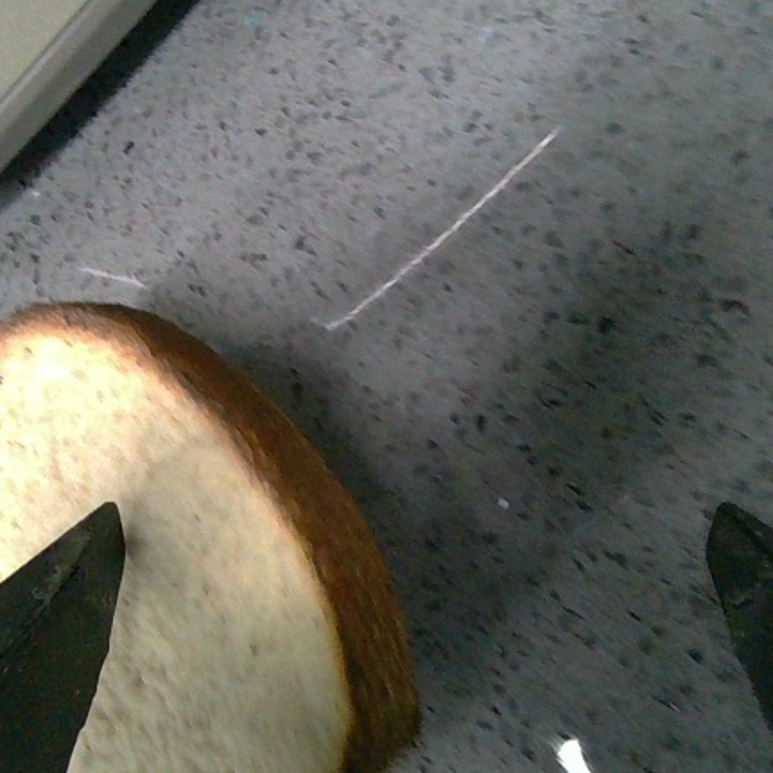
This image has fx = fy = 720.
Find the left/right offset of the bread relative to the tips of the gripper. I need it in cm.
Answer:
1.9 cm to the left to line up with the bread.
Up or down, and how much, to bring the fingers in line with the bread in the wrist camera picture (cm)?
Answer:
Go 1.0 cm down.
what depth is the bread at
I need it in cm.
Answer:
That's 9.1 cm.
